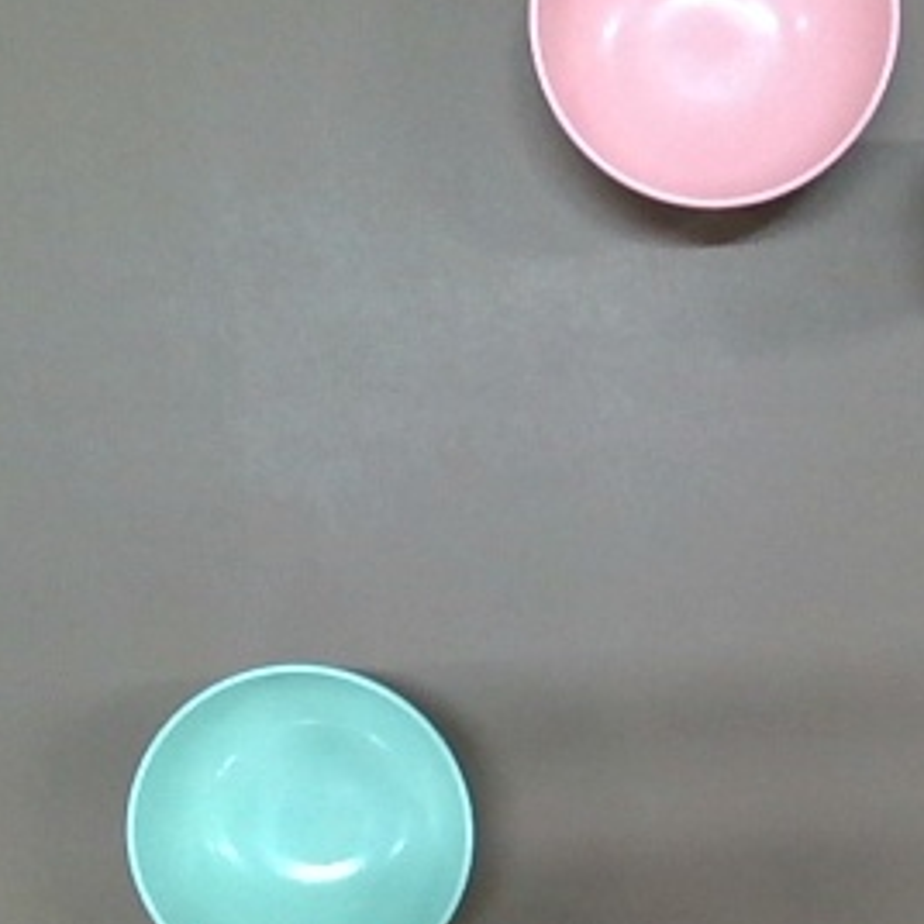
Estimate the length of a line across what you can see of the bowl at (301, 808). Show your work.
Physical size ≈ 13.6 cm
Opposite edges: (129, 832), (474, 832)
Size in pixels = 474 - 129 = 345 px
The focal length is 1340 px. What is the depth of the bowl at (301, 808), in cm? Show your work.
Distance from the camera = focal length · physical size / size in pixels = 1340 · 13.6 / 345 = 52.8 cm
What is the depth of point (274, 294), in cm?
54.4
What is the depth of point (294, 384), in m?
0.549
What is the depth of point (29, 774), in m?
0.571
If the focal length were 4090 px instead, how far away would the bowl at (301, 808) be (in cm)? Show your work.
Distance from the camera = focal length · physical size / size in pixels = 4090 · 13.6 / 345 = 161.2 cm
